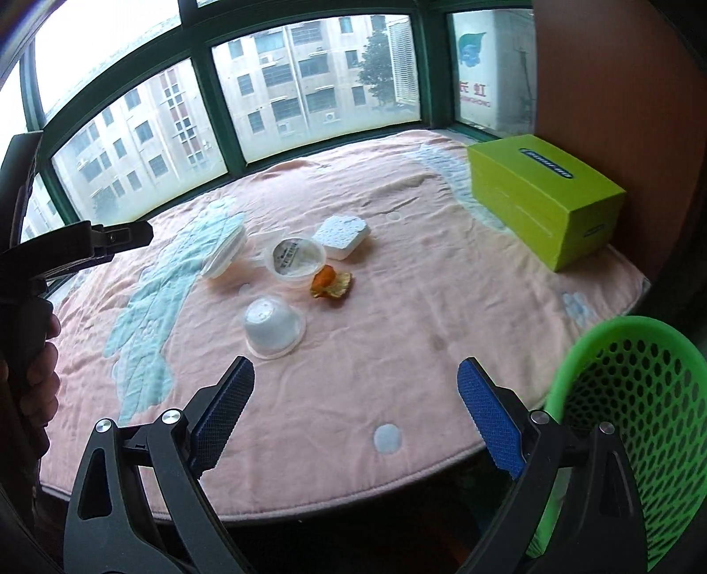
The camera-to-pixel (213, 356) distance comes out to 26 centimetres.
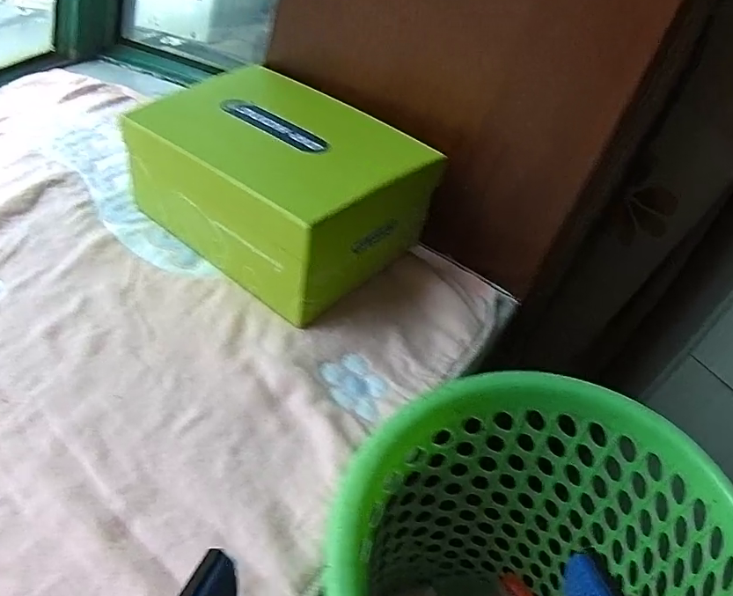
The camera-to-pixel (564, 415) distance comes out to 33 centimetres.
